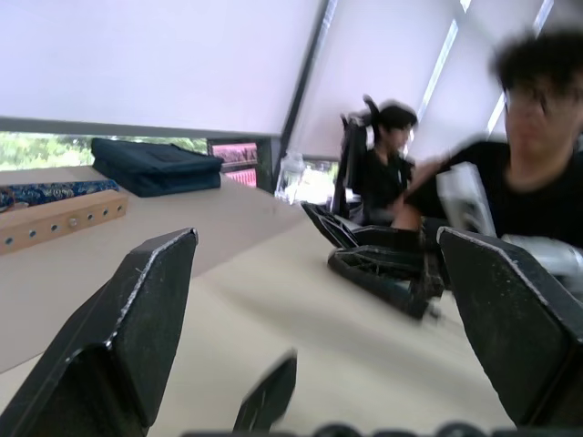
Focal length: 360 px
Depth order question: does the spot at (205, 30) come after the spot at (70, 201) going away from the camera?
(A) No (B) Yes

B

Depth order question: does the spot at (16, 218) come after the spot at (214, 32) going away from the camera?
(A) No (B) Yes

A

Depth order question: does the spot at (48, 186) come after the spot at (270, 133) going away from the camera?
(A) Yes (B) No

B

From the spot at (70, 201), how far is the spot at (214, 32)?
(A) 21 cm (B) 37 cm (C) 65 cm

C

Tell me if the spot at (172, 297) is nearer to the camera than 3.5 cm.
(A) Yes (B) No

B

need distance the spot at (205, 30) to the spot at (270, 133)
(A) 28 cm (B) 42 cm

B

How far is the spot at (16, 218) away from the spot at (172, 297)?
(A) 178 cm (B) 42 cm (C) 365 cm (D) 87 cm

B

